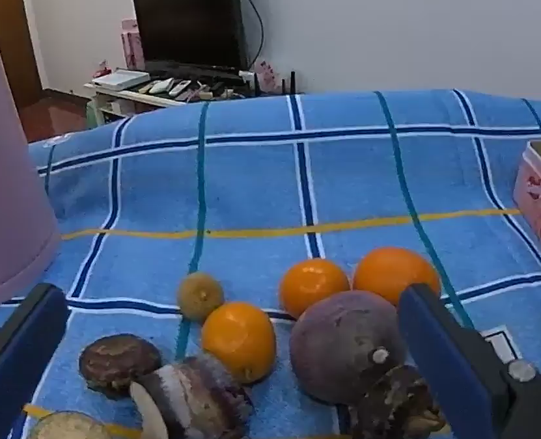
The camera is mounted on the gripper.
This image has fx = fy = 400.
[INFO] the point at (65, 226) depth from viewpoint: 0.307 m
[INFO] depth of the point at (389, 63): 1.349 m
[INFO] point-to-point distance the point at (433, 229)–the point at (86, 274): 0.242 m
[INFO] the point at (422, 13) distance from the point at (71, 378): 1.418 m
